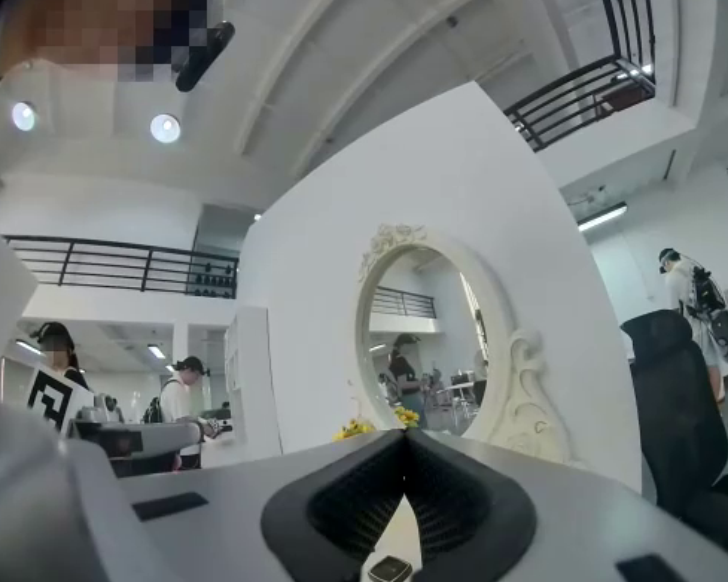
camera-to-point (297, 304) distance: 4 feet
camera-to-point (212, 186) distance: 14 feet
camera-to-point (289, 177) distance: 18 feet
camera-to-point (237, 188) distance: 15 feet
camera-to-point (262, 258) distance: 8 feet
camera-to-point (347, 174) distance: 4 feet
